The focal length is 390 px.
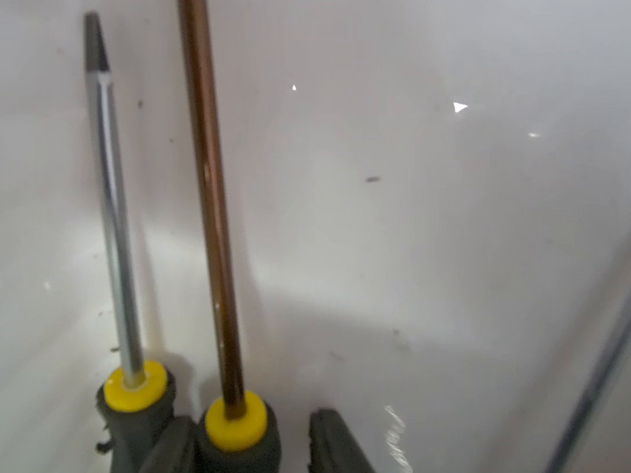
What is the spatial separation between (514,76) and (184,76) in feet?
0.193

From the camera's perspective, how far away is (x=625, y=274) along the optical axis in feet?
0.267

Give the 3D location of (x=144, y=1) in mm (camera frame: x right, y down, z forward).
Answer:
(-32, -41, 67)

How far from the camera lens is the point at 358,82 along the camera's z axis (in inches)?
2.85

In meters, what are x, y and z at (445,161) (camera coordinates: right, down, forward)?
(0.023, -0.013, 0.077)

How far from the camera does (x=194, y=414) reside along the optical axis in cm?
9.5

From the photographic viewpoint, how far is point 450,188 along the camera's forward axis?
78mm

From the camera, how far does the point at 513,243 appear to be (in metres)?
0.081

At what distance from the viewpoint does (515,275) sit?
0.273ft

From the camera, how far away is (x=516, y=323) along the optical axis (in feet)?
0.283

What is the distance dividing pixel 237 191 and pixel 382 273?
0.033 meters

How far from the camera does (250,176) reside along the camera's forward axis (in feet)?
0.254

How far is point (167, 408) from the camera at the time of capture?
0.290ft

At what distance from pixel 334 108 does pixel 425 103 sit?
0.053 feet

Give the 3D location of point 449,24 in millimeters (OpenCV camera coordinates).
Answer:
(22, -33, 68)

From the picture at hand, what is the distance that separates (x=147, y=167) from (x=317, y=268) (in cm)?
4.1

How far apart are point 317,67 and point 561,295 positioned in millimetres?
62

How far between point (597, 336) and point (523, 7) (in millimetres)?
59
